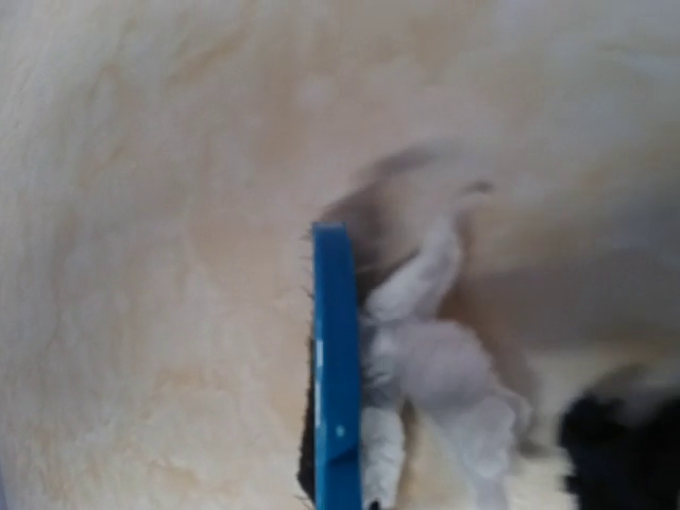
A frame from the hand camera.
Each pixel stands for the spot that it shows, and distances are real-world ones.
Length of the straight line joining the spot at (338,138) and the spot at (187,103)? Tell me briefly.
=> Just about 0.10 meters.
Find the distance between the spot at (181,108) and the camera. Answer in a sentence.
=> The spot at (181,108) sits about 0.24 meters away.
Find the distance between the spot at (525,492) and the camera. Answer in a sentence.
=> That's 0.13 meters.
